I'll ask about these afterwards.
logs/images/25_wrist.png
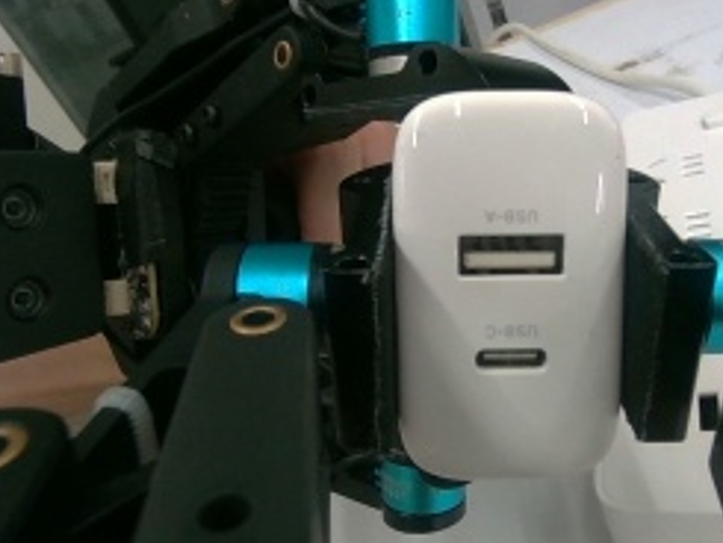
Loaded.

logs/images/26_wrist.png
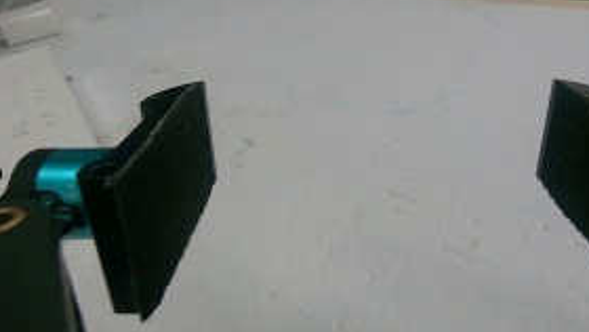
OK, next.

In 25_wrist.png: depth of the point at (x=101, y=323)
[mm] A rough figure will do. Its depth is about 158mm.
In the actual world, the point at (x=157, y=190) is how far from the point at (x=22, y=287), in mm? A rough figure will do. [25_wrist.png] That's roughly 33mm.
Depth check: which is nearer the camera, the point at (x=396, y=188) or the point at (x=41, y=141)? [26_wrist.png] It looks like the point at (x=396, y=188) is nearer.
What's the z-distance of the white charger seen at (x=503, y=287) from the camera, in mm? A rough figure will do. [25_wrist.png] Roughly 89mm.
